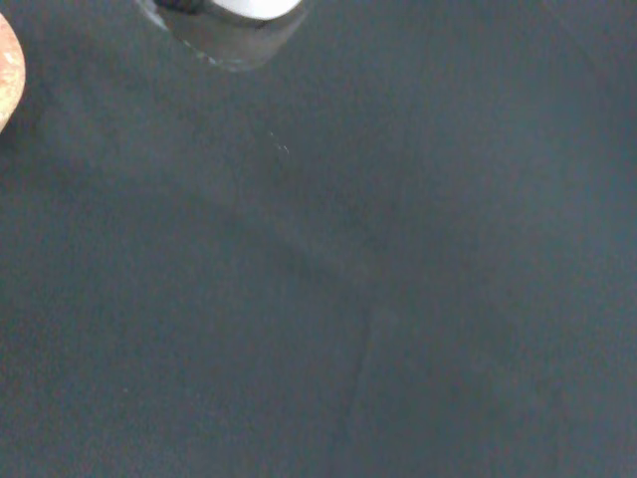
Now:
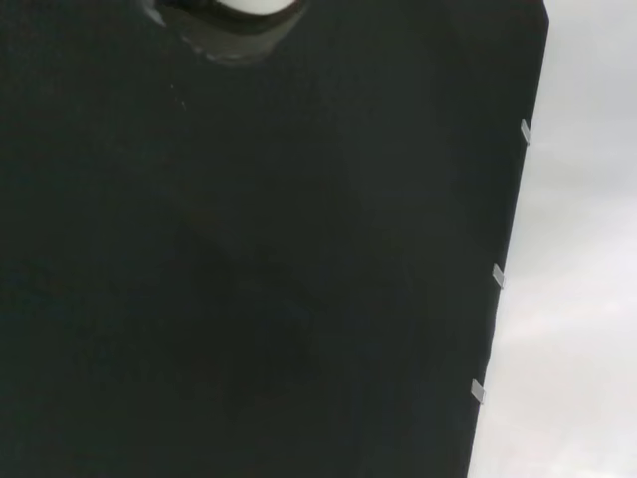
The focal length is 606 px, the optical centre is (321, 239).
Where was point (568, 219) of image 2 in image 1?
out of view
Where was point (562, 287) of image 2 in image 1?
out of view
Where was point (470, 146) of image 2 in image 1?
[611, 134]
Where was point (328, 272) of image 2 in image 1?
[473, 291]
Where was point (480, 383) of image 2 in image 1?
out of view
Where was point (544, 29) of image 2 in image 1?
out of view
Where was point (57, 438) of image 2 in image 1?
out of view
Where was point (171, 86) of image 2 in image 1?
[269, 133]
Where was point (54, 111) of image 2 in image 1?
[165, 176]
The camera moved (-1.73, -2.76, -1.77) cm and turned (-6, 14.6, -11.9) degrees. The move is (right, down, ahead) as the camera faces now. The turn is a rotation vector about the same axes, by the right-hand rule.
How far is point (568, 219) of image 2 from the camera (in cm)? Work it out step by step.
In image 1: out of view, so can't triangulate
Depth ~ 89.2 cm
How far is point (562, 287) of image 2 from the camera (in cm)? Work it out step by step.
In image 1: out of view, so can't triangulate
Depth ~ 85.6 cm
